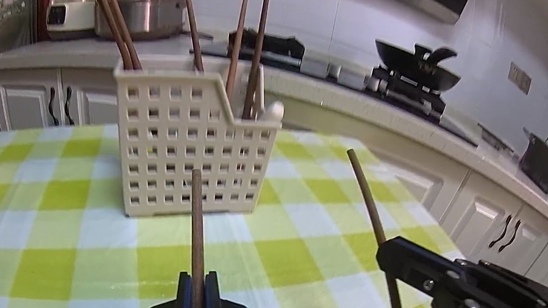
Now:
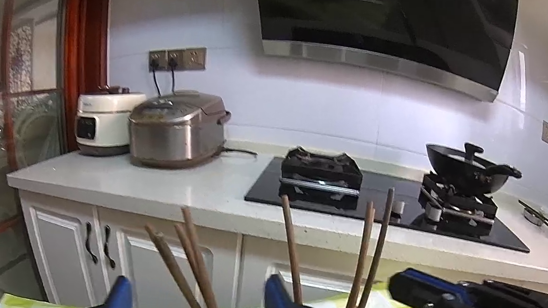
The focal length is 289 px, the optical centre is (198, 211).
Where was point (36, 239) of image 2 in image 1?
[3, 115]
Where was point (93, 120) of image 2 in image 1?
[63, 7]
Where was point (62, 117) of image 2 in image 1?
[34, 16]
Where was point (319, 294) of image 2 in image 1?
hidden
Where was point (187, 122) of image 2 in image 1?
[147, 0]
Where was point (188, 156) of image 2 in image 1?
[146, 29]
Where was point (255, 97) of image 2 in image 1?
out of view
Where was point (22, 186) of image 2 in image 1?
out of view
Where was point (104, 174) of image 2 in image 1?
[70, 47]
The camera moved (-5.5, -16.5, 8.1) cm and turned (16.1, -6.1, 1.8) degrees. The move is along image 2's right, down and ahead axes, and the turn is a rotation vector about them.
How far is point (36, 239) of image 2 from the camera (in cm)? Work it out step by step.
Match in image 1: (3, 115)
Lens distortion: too large to triangulate
Estimated depth ~ 89.5 cm
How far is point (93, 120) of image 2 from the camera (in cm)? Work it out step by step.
Match in image 1: (63, 7)
Lens distortion: too large to triangulate
Estimated depth ~ 90.6 cm
